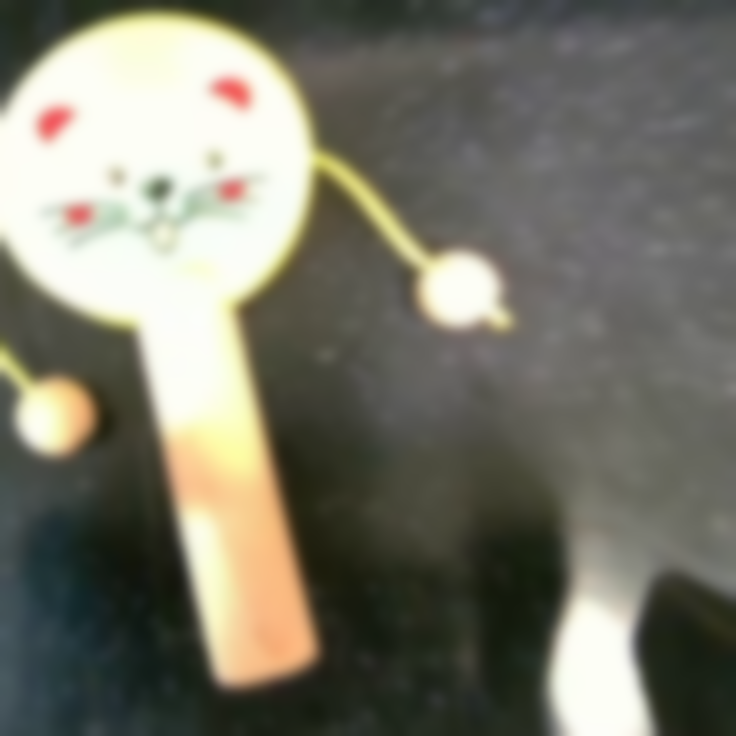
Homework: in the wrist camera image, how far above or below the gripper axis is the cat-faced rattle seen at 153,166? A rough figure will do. I'd say 49 mm up.
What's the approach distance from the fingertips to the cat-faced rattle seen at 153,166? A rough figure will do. 29 mm ahead.
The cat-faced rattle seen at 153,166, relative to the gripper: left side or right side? Left, I think.
